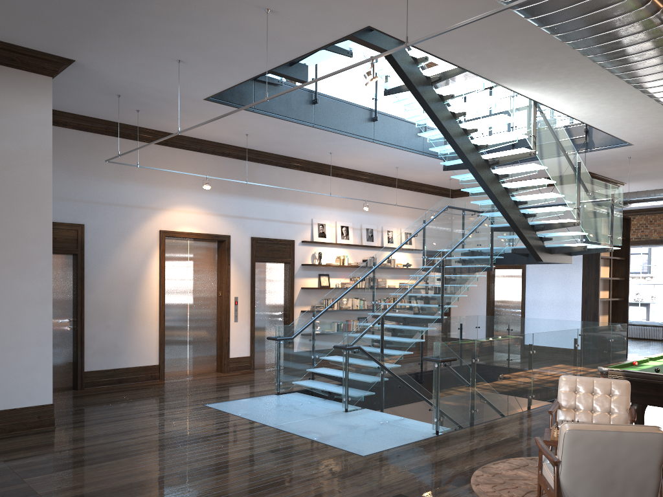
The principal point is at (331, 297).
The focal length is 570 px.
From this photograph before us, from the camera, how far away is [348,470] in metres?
5.50

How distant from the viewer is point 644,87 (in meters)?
5.46

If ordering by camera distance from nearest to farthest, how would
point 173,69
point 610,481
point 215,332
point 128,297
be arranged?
point 610,481
point 173,69
point 128,297
point 215,332

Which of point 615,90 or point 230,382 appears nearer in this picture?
point 615,90

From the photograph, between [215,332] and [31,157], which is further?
[215,332]

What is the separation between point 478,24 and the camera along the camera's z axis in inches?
226

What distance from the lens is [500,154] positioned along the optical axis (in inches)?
335

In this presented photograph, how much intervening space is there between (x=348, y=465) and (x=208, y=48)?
4.76m

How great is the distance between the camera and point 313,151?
11364mm

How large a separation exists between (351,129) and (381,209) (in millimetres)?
4078

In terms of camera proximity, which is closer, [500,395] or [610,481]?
[610,481]

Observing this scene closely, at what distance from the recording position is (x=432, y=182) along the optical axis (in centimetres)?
1467

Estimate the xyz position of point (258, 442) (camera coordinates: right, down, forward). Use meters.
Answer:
(-0.81, 1.62, 6.42)

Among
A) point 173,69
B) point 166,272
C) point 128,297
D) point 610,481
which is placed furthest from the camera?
point 166,272

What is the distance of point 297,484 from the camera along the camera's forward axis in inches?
200

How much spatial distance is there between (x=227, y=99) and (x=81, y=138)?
2650 millimetres

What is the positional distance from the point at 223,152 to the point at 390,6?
6.17 meters

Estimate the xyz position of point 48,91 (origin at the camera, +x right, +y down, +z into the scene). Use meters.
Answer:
(-3.35, -2.44, 6.81)

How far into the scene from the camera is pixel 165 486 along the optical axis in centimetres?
499

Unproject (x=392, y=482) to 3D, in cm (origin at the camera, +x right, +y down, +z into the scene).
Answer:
(55, 167, 517)

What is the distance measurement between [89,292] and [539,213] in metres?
7.50

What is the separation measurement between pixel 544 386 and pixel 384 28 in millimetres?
5565

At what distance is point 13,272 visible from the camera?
6.60 metres
